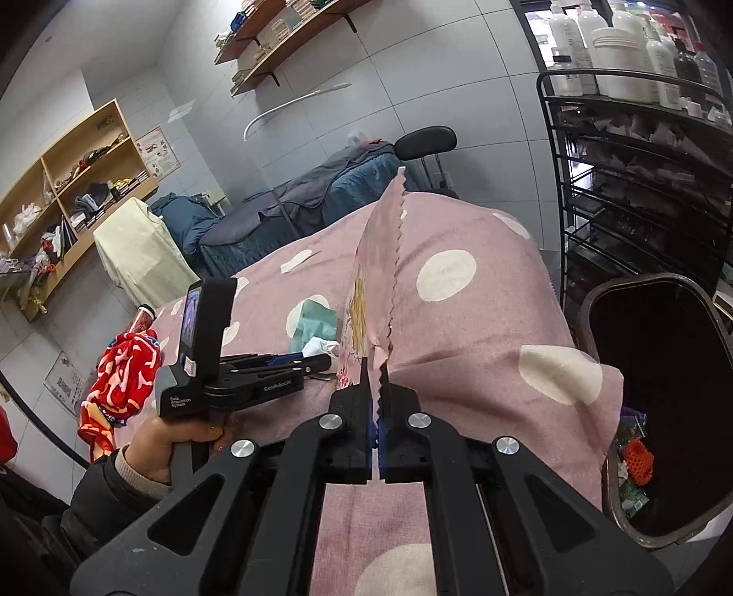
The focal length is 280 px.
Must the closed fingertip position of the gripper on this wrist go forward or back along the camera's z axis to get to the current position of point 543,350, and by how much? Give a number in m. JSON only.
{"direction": "forward", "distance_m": 0.035}

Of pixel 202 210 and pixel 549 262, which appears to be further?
pixel 202 210

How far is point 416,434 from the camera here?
74 mm

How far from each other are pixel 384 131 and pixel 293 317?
1.284 m

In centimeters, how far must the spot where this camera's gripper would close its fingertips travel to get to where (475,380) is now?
7.8

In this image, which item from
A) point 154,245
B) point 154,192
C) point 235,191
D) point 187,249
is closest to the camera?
point 154,245

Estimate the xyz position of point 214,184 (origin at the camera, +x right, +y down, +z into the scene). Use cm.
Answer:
(-173.3, -122.3, 257.4)

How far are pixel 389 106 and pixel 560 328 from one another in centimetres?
135.5

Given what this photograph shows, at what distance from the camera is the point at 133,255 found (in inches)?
47.43

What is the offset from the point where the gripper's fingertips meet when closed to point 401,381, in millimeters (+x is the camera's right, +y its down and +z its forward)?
(21, 27, 75)

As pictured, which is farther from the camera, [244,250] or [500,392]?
[244,250]

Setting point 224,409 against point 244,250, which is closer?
point 224,409

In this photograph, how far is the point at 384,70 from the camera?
3.365ft

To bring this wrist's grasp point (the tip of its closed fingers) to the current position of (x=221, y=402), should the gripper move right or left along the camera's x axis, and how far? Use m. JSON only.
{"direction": "left", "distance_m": 0.110}

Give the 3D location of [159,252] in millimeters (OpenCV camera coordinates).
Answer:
(-1258, -260, 1304)

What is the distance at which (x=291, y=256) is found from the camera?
55.0 cm

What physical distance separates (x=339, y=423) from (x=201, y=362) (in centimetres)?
15.2

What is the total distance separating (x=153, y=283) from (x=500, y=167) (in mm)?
1955

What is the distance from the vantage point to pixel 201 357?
0.581ft

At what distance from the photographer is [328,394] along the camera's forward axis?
0.945 feet

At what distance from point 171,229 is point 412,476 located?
2.626 meters

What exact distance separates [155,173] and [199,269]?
4.454 ft

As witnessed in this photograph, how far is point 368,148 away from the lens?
1.165 meters

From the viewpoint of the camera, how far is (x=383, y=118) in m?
1.235

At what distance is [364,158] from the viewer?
110.4 cm

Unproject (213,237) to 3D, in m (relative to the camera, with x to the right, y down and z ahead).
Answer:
(-1.117, -0.412, 1.731)

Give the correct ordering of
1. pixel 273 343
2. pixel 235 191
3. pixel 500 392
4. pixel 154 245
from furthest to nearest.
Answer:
pixel 235 191 > pixel 154 245 > pixel 273 343 > pixel 500 392
